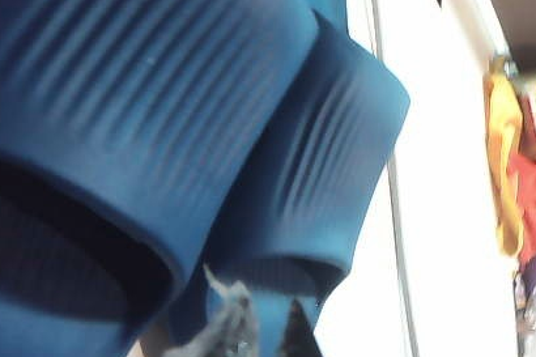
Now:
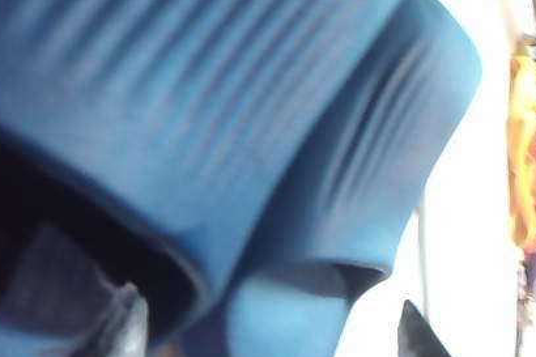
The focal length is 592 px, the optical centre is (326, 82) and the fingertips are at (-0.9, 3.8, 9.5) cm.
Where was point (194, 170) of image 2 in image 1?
[158, 183]
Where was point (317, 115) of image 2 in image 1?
[253, 139]
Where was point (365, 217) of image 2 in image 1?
[313, 219]
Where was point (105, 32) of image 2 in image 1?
[90, 95]
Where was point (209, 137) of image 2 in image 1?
[168, 160]
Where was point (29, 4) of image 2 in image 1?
[41, 84]
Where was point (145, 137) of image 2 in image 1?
[122, 162]
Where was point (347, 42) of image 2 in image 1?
[268, 82]
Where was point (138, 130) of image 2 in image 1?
[116, 157]
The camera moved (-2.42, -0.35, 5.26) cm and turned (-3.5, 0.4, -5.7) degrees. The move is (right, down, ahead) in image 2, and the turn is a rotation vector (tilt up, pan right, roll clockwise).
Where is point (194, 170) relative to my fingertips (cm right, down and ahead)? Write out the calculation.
In image 1: (158, 183)
Lens distortion: small
Corrected for the turn = (158, 183) rotated by (3.5, -0.4, 5.7) degrees = (147, 129)
Disparity in x = 147 - 194 = -47 px
Pixels from centre = 147 - 326 = -179 px
Depth = (focal length * move right - pixels from centre * move ahead) / disparity = (592 * (-2.42) - (-179) * 5.26) / (-47) = (-1432.64 - (-941.54)) / (-47) = -491.1 / (-47) = 10.4 cm
Right of the camera = (x - centre x) * depth / focal length = (194 - 326) * 10.4 / 592 = -2.3 cm
Down from the camera = (y - centre y) * depth / focal length = (170 - 82) * 10.4 / 592 = 1.5 cm
Offset = (right, down, depth) - fingertips = (-2.3, 1.5, 10.4) - (-0.9, 3.8, 9.5) = (-1.4, -2.3, 0.9) cm
Between the fingers? no
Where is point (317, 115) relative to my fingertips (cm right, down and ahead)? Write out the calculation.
In image 1: (253, 139)
Lens distortion: small
Corrected for the turn = (253, 139) rotated by (3.5, -0.4, 5.7) degrees = (246, 95)
Disparity in x = 246 - 317 = -71 px
Pixels from centre = 246 - 326 = -80 px
Depth = (focal length * move right - pixels from centre * move ahead) / disparity = (592 * (-2.42) - (-80) * 5.26) / (-71) = (-1432.64 - (-420.8)) / (-71) = -1011.84 / (-71) = 14.3 cm
Right of the camera = (x - centre x) * depth / focal length = (317 - 326) * 14.3 / 592 = -0.2 cm
Down from the camera = (y - centre y) * depth / focal length = (115 - 82) * 14.3 / 592 = 0.8 cm
Offset = (right, down, depth) - fingertips = (-0.2, 0.8, 14.3) - (-0.9, 3.8, 9.5) = (0.7, -3.0, 4.8) cm
Between the fingers? no
